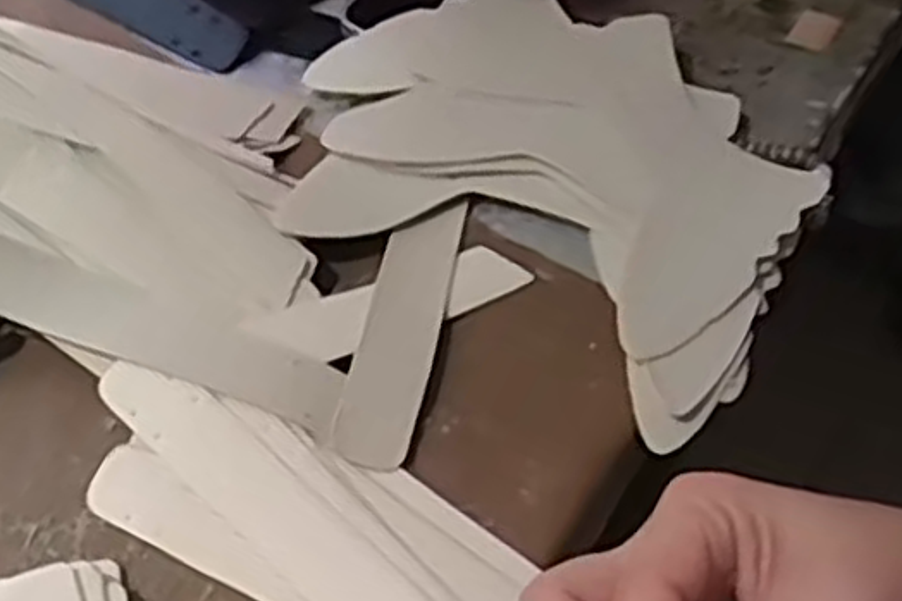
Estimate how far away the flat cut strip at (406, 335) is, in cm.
49.7
